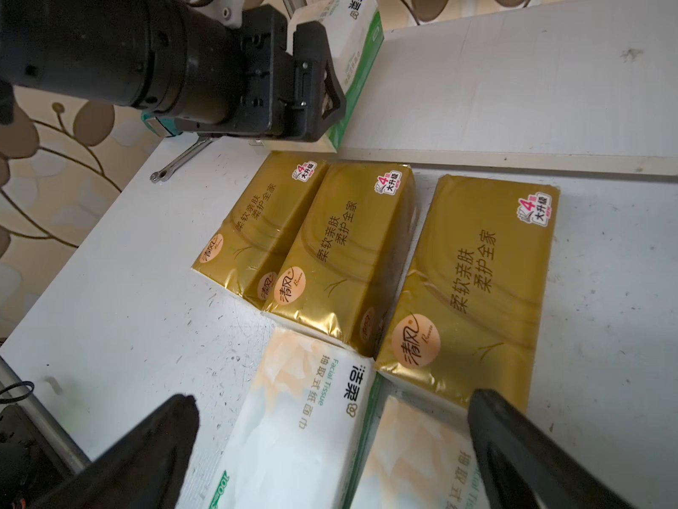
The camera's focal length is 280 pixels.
In the pointing direction, the distance still to close between the jaws and the white green-printed tissue pack at (284, 463) is 1.9 inches.
Relative to the end effector, the white green-printed tissue pack at (284, 463) falls on the left.
